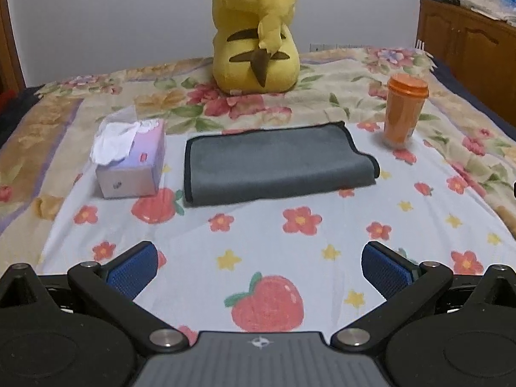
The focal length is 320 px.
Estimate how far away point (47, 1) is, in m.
1.288
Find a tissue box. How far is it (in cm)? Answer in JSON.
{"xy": [132, 177], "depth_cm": 43.5}
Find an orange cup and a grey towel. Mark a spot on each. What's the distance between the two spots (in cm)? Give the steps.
Orange cup: at (407, 94), depth ≈ 50.3 cm
Grey towel: at (250, 165), depth ≈ 50.3 cm
Difference in the image plane ≈ 29.9 cm
Depth difference = 50.3 − 50.3 = 0.0 cm
Distance = √(difference in the image plane² + depth difference²) = √(29.9² + 0.0²) = 29.9 cm
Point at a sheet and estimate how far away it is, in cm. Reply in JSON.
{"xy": [2, 225], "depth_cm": 38.1}
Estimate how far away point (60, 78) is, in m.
1.578
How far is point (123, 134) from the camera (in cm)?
47.8
